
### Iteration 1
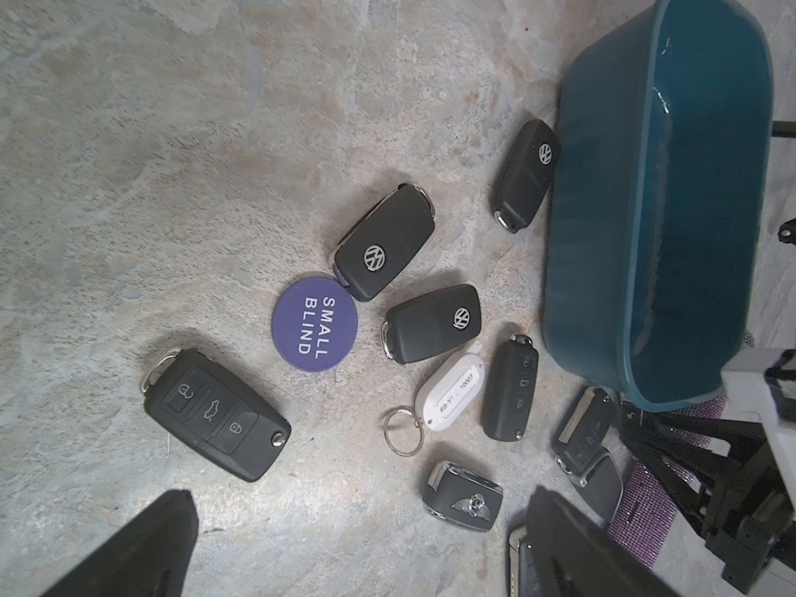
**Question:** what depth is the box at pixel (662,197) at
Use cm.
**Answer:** It's roughly 32.7cm from the lens.

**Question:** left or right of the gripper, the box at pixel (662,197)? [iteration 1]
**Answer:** From what I can see, right.


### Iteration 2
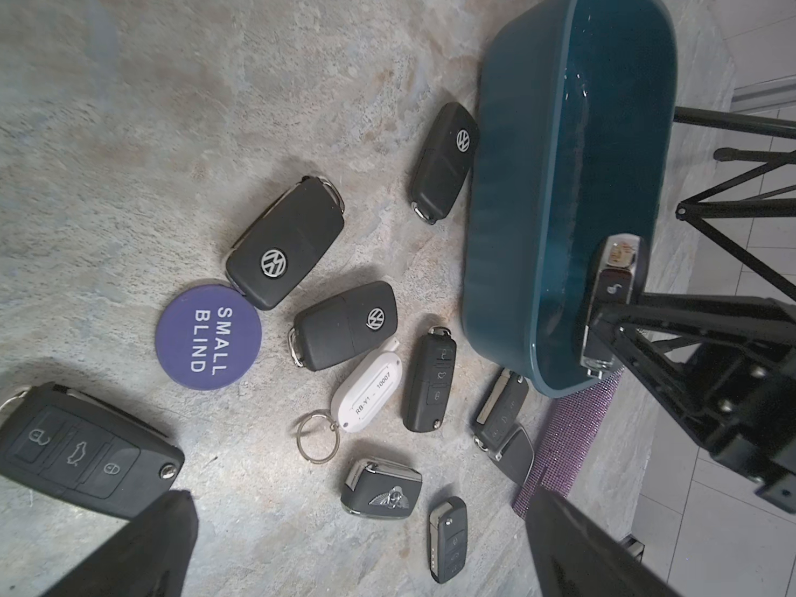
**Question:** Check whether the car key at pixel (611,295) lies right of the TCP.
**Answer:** yep

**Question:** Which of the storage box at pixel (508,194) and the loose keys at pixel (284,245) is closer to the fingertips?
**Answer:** That's the loose keys.

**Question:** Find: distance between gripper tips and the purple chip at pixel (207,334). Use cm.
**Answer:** The purple chip at pixel (207,334) is 10.7cm away.

